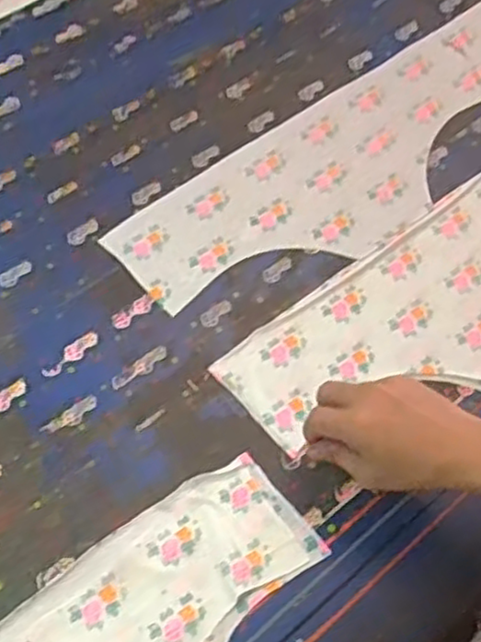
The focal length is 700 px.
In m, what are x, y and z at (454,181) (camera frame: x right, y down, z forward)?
(0.223, -0.138, 0.750)

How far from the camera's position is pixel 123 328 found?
646 millimetres

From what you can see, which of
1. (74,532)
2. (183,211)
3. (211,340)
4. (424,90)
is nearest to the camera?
(74,532)

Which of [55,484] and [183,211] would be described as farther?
[183,211]

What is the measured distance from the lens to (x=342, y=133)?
2.563ft

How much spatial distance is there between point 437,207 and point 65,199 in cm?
37.0

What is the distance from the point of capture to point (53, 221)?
2.337 feet

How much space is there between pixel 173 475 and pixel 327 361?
0.563ft

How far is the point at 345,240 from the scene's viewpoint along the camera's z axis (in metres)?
0.702

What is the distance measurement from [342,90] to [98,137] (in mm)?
268

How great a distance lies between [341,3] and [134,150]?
328mm

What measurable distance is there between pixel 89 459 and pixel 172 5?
1.851 ft

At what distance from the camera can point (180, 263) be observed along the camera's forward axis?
2.250 ft

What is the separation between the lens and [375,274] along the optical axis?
680 mm

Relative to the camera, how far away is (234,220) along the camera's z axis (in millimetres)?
716

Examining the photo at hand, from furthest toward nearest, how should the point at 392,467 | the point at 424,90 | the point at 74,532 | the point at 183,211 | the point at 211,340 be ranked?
the point at 424,90, the point at 183,211, the point at 211,340, the point at 74,532, the point at 392,467

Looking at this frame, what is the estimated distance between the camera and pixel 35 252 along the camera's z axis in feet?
2.269

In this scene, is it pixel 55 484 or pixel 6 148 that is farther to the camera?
pixel 6 148

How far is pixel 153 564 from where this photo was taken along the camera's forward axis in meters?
0.523

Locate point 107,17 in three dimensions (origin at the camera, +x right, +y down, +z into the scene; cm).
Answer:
(-14.8, -33.1, 87.3)

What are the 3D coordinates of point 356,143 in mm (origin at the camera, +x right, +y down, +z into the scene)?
(123, -179, 770)

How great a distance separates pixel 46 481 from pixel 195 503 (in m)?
0.124
